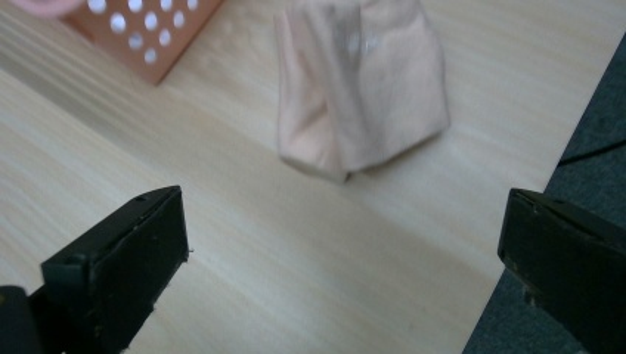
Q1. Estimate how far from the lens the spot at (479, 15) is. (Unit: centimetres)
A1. Around 21 centimetres

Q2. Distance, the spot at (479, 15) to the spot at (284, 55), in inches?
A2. Around 5 inches

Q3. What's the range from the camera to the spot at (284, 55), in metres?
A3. Around 0.21 metres

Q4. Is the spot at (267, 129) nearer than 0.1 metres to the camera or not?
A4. No

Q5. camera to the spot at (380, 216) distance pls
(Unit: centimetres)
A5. Around 19 centimetres

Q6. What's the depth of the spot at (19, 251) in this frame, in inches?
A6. Around 8 inches

